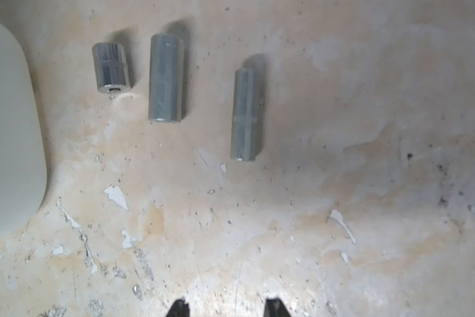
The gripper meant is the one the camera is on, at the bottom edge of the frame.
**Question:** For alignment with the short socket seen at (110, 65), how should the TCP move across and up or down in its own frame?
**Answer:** The in-plane displacement from the gripper axis to the short socket seen at (110, 65) amounts to 6.6 cm to the left and 6.6 cm up.

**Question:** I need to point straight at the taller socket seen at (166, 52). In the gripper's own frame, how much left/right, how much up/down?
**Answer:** The gripper should go 3.1 cm to the left and 7.3 cm up.

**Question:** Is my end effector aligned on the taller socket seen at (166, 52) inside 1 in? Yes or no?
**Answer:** No.

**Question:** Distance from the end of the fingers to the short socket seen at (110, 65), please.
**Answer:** It's 14.0 cm.

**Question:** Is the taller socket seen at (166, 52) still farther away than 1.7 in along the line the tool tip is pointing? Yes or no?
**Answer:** Yes.

